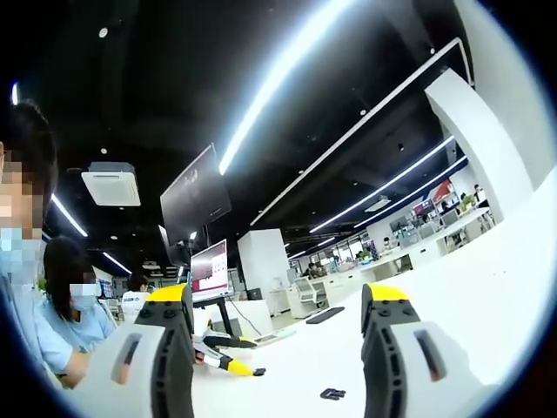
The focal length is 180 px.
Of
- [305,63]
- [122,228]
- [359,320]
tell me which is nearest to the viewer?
[359,320]

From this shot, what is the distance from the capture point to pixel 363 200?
5019mm

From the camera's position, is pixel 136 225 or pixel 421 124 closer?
pixel 421 124

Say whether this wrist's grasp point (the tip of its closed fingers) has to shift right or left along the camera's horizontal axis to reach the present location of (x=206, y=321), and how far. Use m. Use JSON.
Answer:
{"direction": "left", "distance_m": 0.162}

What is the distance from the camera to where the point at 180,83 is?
1.475 m

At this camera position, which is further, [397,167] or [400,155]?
[397,167]

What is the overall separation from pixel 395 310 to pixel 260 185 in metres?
3.668

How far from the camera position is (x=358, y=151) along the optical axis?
3.309 m

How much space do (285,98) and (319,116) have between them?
24.78 inches

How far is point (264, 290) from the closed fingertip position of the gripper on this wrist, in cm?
494.5

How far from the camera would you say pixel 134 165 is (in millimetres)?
2175

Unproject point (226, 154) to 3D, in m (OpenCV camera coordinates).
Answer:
(-0.684, -0.704, 2.318)

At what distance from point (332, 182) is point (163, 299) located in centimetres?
429.9

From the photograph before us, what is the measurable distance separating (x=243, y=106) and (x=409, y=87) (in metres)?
2.693

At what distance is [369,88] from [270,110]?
1.521 m

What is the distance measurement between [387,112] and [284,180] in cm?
244.0

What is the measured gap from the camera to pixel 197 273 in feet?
2.933

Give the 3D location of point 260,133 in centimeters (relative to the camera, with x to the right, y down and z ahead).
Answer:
(-25.1, -107.9, 253.3)

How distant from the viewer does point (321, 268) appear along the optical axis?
4335mm

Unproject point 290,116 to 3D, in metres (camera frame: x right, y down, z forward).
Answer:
(0.177, -1.286, 2.363)

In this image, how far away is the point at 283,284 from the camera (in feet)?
15.003

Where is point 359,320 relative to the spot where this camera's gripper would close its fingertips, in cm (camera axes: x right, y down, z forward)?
(22.2, 26.8, 28.6)

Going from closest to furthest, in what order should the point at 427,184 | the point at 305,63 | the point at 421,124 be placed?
the point at 305,63 < the point at 421,124 < the point at 427,184

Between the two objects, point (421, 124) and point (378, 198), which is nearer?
point (421, 124)

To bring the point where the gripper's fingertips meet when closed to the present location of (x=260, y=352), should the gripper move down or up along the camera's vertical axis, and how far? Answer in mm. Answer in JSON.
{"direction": "down", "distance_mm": 330}

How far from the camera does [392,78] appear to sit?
1814mm

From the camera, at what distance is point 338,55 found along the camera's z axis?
154.6cm
